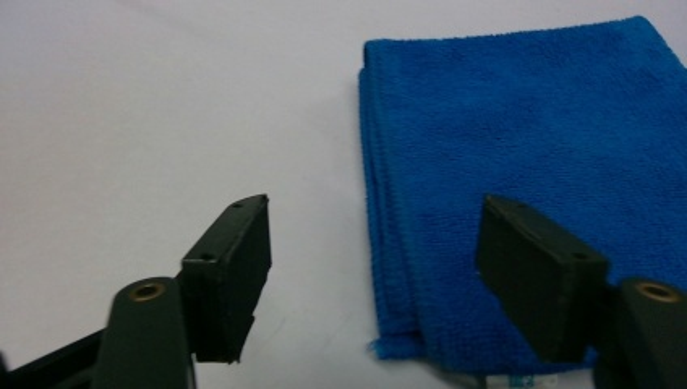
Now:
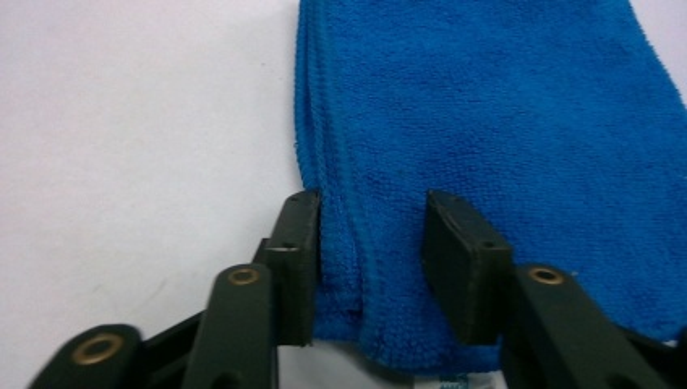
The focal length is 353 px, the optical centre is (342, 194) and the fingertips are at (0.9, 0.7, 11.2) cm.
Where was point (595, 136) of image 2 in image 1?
[633, 161]
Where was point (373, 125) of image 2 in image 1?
[426, 176]
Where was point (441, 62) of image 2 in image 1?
[479, 115]
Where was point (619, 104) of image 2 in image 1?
[656, 128]
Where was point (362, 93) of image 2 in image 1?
[414, 151]
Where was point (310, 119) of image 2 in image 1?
[375, 180]
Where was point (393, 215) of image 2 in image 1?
[446, 247]
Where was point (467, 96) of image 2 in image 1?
[505, 143]
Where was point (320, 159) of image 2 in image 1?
[383, 215]
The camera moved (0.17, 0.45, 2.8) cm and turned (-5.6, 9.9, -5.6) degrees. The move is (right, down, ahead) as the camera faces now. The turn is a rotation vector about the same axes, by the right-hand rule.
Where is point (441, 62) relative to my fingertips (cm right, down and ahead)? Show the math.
In image 1: (479, 115)
Lens distortion: small
Corrected for the turn = (479, 115) rotated by (5.6, -9.9, 5.6) degrees = (423, 94)
Parallax in y = 94 - 62 = 32 px
Pixels from centre = 94 - 194 = -100 px
Depth = (focal length * move down - pixels from centre * move ahead) / parallax = (353 * 0.45 - (-100) * 2.8) / 32 = (158.85 - (-280)) / 32 = 438.85 / 32 = 13.7 cm
Right of the camera = (x - centre x) * depth / focal length = (441 - 342) * 13.7 / 353 = 3.8 cm
Down from the camera = (y - centre y) * depth / focal length = (62 - 194) * 13.7 / 353 = -5.1 cm
From the fingertips = (right, down, depth) - fingertips = (3.8, -5.1, 13.7) - (0.9, 0.7, 11.2) = (2.9, -5.8, 2.5) cm
Between the fingers? no
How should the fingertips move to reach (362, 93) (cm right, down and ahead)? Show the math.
In image 1: (414, 151)
Lens distortion: small
Corrected for the turn = (414, 151) rotated by (5.6, -9.9, 5.6) degrees = (358, 121)
Parallax in y = 121 - 93 = 28 px
Pixels from centre = 121 - 194 = -73 px
Depth = (focal length * move down - pixels from centre * move ahead) / parallax = (353 * 0.45 - (-73) * 2.8) / 28 = (158.85 - (-204.4)) / 28 = 363.25 / 28 = 13.0 cm
Right of the camera = (x - centre x) * depth / focal length = (362 - 342) * 13.0 / 353 = 0.7 cm
Down from the camera = (y - centre y) * depth / focal length = (93 - 194) * 13.0 / 353 = -3.7 cm
From the fingertips = (right, down, depth) - fingertips = (0.7, -3.7, 13.0) - (0.9, 0.7, 11.2) = (-0.2, -4.4, 1.8) cm
Between the fingers? no
